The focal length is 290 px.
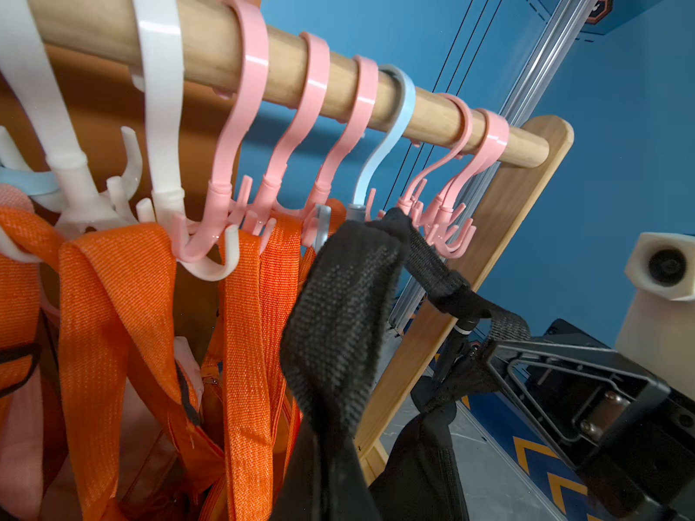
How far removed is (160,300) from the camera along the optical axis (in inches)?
5.52

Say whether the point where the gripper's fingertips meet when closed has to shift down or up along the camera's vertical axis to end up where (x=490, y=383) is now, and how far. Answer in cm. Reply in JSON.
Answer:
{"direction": "down", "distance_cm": 2.2}

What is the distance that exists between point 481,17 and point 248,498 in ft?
2.092

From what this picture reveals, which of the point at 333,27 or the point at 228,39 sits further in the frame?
the point at 333,27

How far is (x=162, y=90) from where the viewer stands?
101mm

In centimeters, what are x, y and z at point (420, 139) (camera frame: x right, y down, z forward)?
(4.8, -7.6, 19.8)

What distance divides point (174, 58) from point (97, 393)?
0.152m

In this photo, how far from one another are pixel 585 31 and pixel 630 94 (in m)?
0.143

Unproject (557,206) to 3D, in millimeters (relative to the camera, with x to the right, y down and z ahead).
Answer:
(435, -105, 644)

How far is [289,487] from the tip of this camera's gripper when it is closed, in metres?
0.034

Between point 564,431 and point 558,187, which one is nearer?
point 564,431

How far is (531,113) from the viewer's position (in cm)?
65.4

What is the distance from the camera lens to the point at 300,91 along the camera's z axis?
0.424 feet

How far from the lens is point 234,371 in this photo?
0.568ft

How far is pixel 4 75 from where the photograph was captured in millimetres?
84

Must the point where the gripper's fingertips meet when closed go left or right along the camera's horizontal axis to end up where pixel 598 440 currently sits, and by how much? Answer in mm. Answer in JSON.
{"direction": "right", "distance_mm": 148}

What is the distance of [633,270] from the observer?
0.199m

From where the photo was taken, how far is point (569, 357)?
0.176m

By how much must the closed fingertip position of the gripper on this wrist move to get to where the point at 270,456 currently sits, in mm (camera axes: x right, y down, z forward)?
(-44, 72, 95)

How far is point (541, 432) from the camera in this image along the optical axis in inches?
7.21

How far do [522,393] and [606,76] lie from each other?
66.0cm

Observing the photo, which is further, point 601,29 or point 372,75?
point 601,29

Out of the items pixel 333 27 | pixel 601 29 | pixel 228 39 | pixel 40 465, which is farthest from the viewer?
pixel 601 29

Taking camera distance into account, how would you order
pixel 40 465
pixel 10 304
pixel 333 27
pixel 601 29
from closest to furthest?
pixel 10 304, pixel 40 465, pixel 333 27, pixel 601 29

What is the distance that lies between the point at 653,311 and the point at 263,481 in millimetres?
265

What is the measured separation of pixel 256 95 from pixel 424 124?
0.358 feet

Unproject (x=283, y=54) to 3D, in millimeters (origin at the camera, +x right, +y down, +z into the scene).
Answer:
(-27, -79, 117)
